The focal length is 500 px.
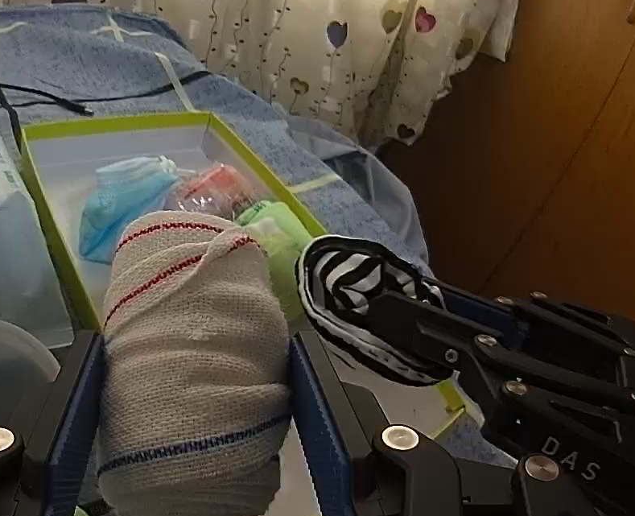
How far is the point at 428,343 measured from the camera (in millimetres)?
178

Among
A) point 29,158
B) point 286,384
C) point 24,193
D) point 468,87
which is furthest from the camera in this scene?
point 468,87

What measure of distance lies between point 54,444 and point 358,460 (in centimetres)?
5.1

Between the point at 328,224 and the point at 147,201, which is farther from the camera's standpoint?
the point at 328,224

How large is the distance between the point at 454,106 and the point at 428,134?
0.299 ft

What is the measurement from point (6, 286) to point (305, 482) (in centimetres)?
16.4

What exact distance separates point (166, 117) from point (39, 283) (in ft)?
0.657

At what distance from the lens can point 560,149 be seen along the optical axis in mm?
871

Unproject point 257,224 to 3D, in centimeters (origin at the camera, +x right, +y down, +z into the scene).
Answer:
(-3.4, -1.9, 27.8)

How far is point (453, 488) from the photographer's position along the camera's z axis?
2.87 inches

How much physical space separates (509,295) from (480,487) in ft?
3.331

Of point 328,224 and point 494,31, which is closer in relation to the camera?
point 328,224

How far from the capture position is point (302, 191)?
15.60 inches

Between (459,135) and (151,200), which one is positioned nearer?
(151,200)

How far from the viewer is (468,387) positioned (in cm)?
16.2

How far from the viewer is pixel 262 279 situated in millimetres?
123

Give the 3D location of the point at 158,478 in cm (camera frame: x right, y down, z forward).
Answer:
(-3.0, 4.5, 8.9)

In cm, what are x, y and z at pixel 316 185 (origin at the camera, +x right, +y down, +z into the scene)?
(0.0, -5.9, 40.6)

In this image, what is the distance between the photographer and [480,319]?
19.6cm

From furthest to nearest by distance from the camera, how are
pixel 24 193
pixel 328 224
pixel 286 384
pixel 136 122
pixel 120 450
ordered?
pixel 328 224, pixel 136 122, pixel 24 193, pixel 286 384, pixel 120 450

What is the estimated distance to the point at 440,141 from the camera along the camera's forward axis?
103.7cm

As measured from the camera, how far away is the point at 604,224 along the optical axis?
0.837 meters

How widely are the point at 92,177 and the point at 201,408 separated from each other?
0.848ft
